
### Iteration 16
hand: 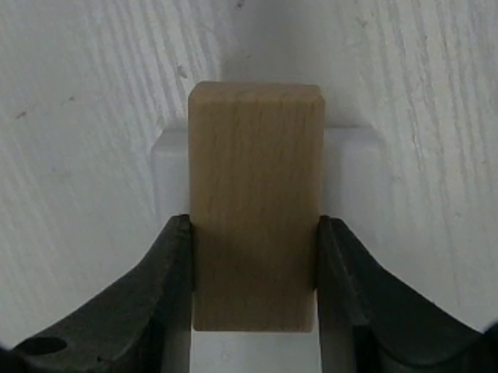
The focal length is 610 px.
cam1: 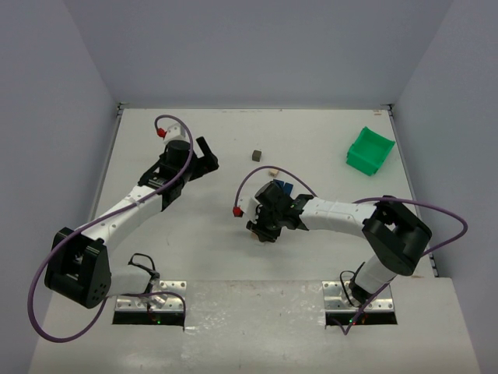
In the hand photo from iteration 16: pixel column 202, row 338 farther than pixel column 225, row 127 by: 6.1 cm.
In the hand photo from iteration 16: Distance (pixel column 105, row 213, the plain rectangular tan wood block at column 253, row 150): 6.3 cm.

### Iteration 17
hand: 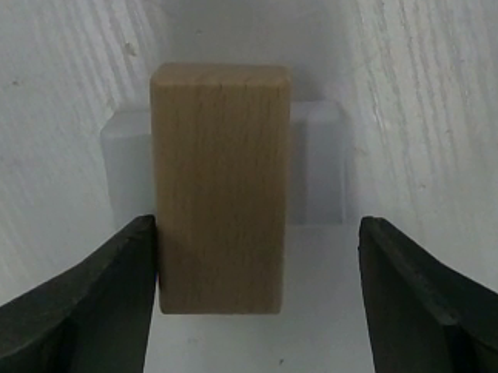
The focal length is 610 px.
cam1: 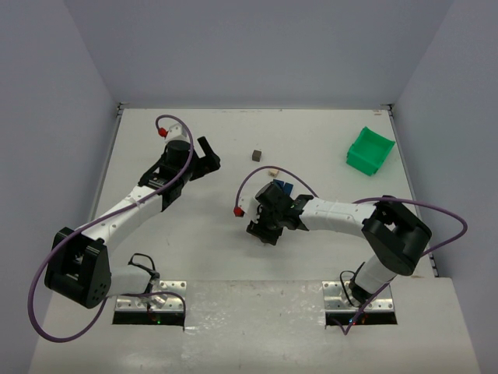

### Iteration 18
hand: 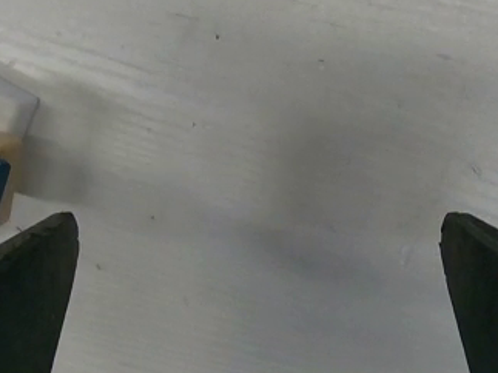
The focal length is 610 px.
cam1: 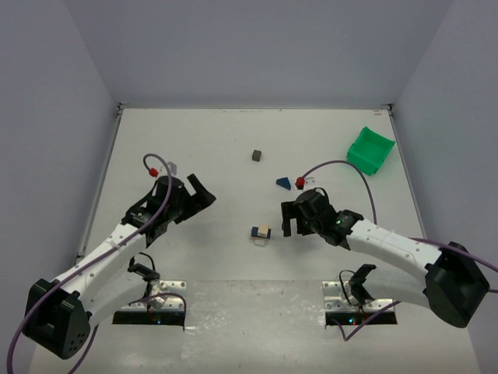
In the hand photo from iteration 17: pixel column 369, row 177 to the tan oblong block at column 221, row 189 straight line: 4.7 cm.
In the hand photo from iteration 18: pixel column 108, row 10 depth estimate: 19.2 cm.
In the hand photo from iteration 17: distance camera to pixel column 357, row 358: 18.6 cm.
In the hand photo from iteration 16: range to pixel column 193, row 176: 13.2 cm.
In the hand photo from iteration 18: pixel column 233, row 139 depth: 19.7 cm.
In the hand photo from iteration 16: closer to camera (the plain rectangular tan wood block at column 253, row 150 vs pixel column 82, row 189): The plain rectangular tan wood block at column 253, row 150.
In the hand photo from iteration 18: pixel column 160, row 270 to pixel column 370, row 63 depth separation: 3.0 cm.
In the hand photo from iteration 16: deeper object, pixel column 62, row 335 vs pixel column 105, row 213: Pixel column 105, row 213.
